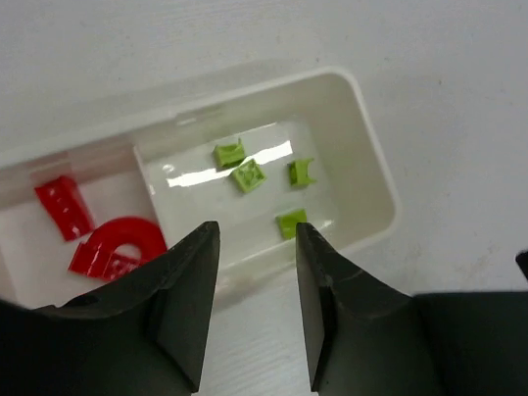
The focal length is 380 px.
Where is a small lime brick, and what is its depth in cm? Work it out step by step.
Position in the image: (287, 222)
Endpoints: (280, 228), (307, 220)
Apparent size = √((307 - 280)² + (228 - 220)²) = 28 px
Actual size ≈ 1.8 cm
Distance = focal length · actual size / apparent size = 380 · 1.8 / 28 = 24.4 cm
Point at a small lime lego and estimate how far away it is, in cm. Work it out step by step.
Position in the image: (228, 156)
Endpoints: (216, 158), (244, 150)
Apparent size = √((244 - 216)² + (158 - 150)²) = 29 px
Actual size ≈ 1.8 cm
Distance = focal length · actual size / apparent size = 380 · 1.8 / 29 = 23.6 cm
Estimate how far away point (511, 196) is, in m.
0.304
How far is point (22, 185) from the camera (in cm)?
19.2
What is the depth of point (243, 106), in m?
0.207
